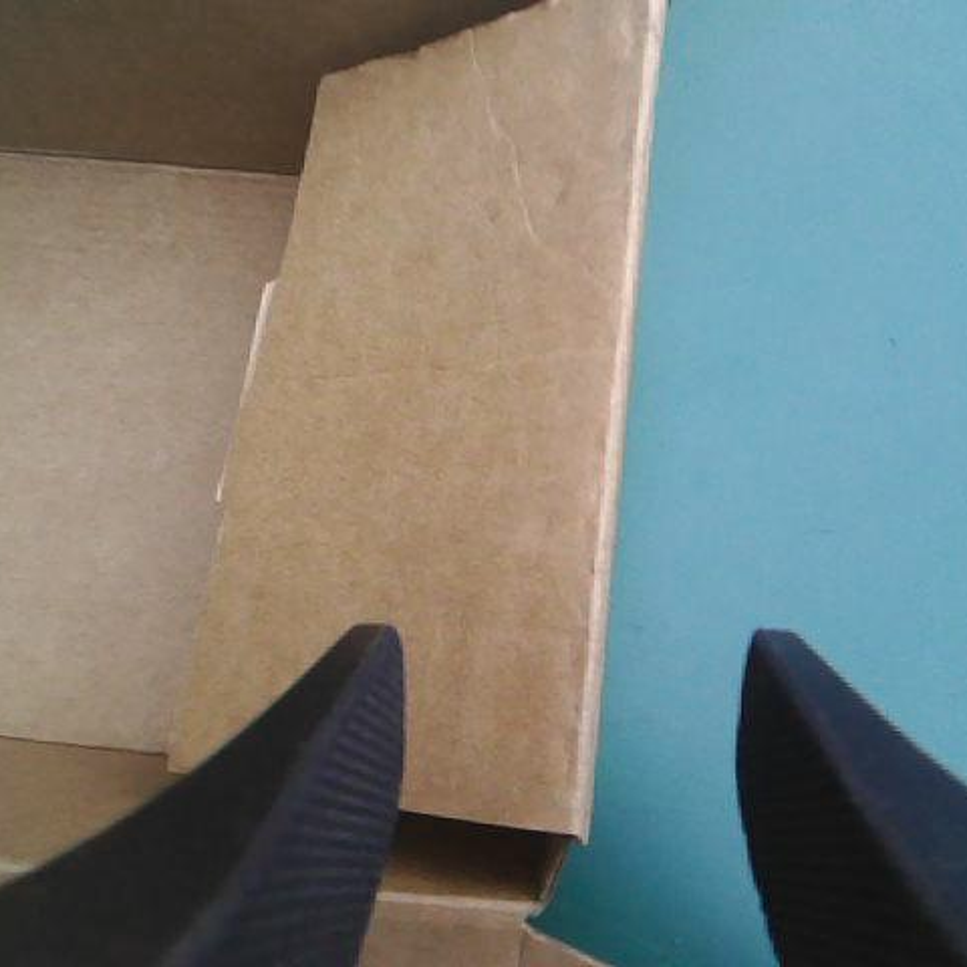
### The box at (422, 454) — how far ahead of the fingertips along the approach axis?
I'd say 3.5 in.

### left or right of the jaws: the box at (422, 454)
Pretty sure it's left.

